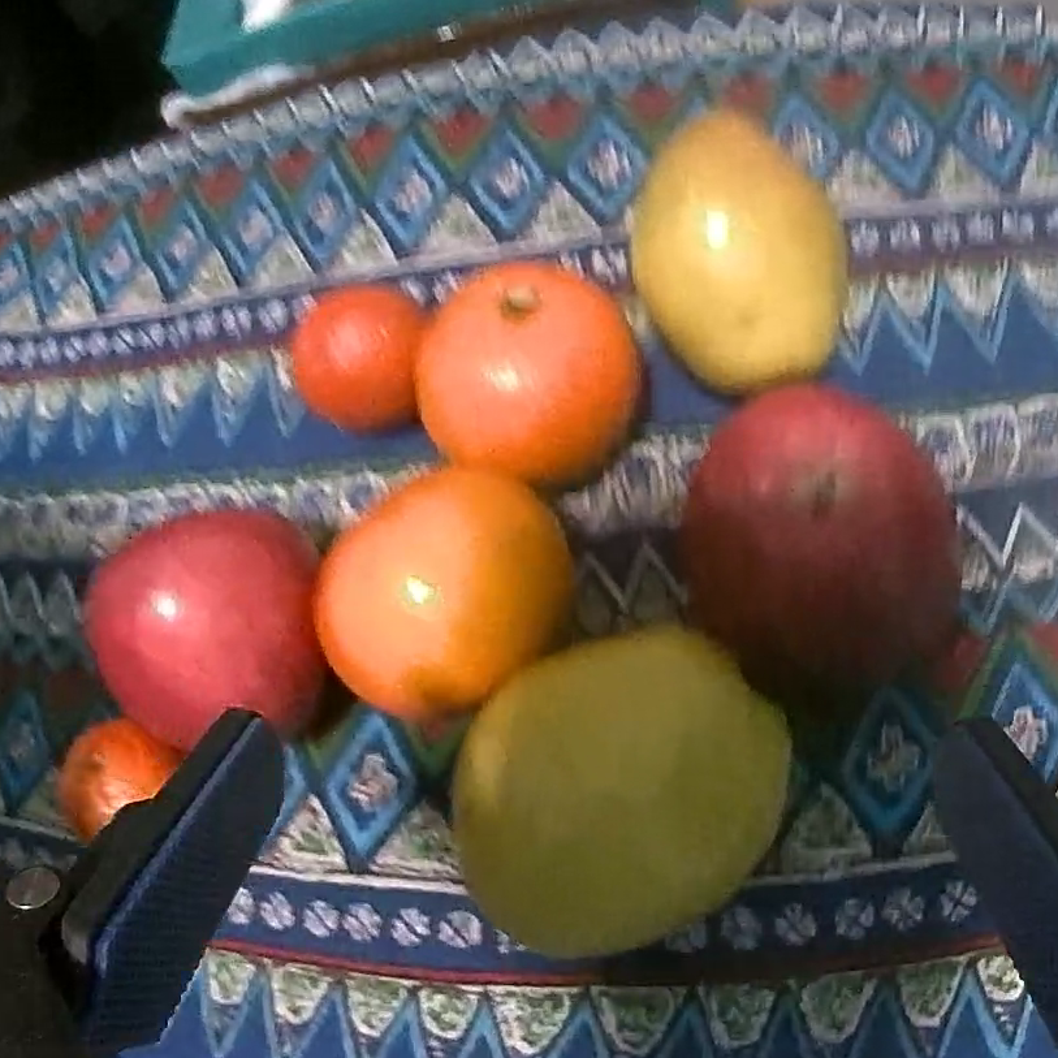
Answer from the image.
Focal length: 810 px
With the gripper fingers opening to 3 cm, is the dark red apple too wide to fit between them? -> Yes.
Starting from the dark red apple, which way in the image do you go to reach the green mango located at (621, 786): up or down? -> down
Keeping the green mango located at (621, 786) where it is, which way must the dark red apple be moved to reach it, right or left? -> left
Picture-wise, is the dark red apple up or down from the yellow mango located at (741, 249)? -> down
